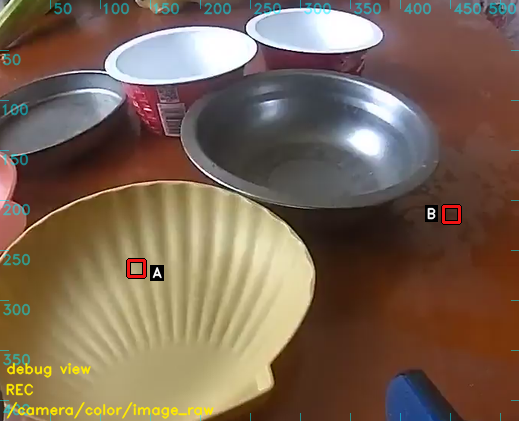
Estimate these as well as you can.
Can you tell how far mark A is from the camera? 0.223 metres
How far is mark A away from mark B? 0.184 metres
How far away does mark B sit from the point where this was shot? 0.265 metres
